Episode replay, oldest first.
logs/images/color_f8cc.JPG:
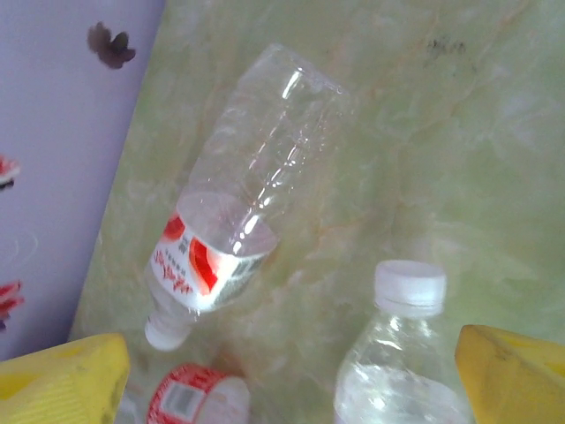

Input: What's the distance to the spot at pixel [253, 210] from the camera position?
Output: I'd say 186 millimeters.
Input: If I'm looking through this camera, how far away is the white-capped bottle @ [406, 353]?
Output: 195 millimeters, roughly.
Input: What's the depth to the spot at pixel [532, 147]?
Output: That's 161 millimeters.
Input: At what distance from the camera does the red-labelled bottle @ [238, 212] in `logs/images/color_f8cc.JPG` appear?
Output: 187 millimeters, roughly.
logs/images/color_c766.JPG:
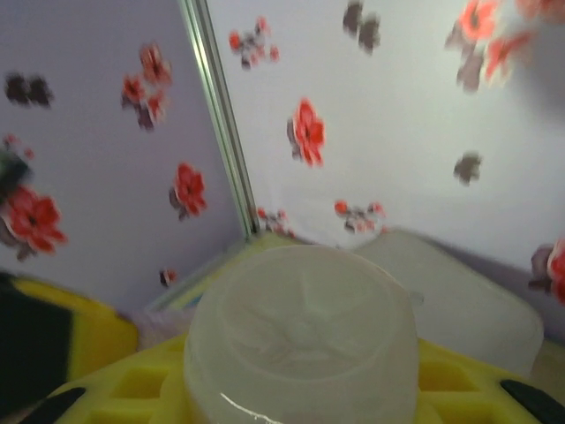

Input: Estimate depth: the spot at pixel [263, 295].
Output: Close to 76 millimeters.
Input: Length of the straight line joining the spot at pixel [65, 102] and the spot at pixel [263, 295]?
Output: roughly 583 millimeters
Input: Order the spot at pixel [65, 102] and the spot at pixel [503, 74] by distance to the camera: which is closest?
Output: It's the spot at pixel [503, 74].
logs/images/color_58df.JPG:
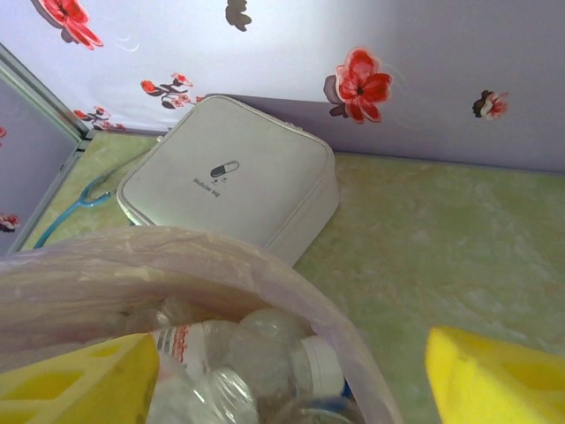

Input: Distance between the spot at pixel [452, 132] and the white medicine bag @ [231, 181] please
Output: They're about 303 millimeters apart.
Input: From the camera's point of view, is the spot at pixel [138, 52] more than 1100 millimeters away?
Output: Nope
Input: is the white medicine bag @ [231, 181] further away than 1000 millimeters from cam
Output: Nope
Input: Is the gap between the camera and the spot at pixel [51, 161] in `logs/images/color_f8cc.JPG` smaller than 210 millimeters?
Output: Nope
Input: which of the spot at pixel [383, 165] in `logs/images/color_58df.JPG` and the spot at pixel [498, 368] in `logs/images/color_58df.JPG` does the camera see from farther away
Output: The spot at pixel [383, 165] in `logs/images/color_58df.JPG` is further away.
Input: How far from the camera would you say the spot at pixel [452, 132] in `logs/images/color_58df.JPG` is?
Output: That's 461 millimeters.
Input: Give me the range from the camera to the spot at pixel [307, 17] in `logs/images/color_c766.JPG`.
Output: Estimated at 496 millimeters.
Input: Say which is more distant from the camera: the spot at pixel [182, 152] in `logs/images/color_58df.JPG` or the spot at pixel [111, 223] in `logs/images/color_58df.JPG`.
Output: The spot at pixel [111, 223] in `logs/images/color_58df.JPG` lies farther out.
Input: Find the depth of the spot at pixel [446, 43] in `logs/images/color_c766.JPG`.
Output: 394 millimeters.
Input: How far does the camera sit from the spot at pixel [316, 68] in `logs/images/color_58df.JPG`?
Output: It's 436 millimeters away.
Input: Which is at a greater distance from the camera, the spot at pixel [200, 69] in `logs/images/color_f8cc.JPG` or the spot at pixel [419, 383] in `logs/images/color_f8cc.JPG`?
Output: The spot at pixel [200, 69] in `logs/images/color_f8cc.JPG`, by depth.
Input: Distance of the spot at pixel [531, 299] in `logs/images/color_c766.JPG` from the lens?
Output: I'd say 468 millimeters.
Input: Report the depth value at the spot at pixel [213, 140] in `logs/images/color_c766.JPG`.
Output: It's 729 millimeters away.
